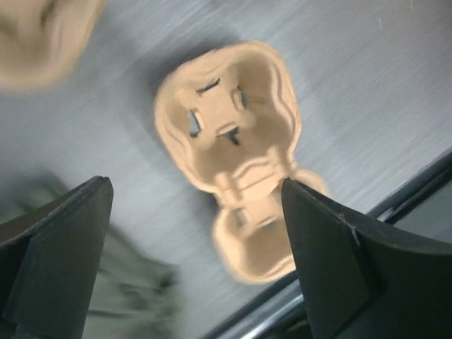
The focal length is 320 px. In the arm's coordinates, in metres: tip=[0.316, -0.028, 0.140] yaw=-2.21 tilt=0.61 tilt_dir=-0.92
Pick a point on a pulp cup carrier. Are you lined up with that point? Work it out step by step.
Pulp cup carrier: pixel (227, 123)
Going straight down, the gripper lands at: (174, 137)
Gap right in the image ~ 0.052 m
Gap up in the image ~ -0.003 m
Image right, in the arm's axes = (cos(yaw), sin(yaw)) = (cos(-2.21), sin(-2.21)) = (-0.597, -0.803)
Image up, in the arm's axes = (-sin(yaw), cos(yaw)) = (0.803, -0.597)
Move = gap right * image right + gap up * image up = 0.052 * (-0.597, -0.803) + (-0.003) * (0.803, -0.597) = (-0.033, -0.040) m
New position = tip + move = (0.316, -0.028) + (-0.033, -0.040) = (0.283, -0.068) m
Distance to move = sqrt((-0.033)**2 + (-0.040)**2) = 0.052 m
Lined up (within 0.02 m)? 0.052 >= 0.02, so no
